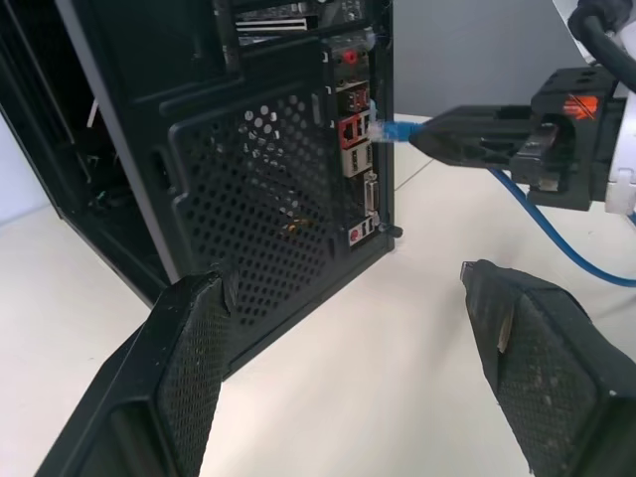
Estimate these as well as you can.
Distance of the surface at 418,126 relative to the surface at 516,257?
It's about 14.9 centimetres.
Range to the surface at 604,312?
I'd estimate 25.9 centimetres.
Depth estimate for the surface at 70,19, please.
Maybe 14.1 centimetres.
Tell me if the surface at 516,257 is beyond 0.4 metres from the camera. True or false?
false
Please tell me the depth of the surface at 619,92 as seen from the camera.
I'd estimate 16.6 centimetres.
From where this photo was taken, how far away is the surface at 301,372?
25.2 centimetres, roughly.
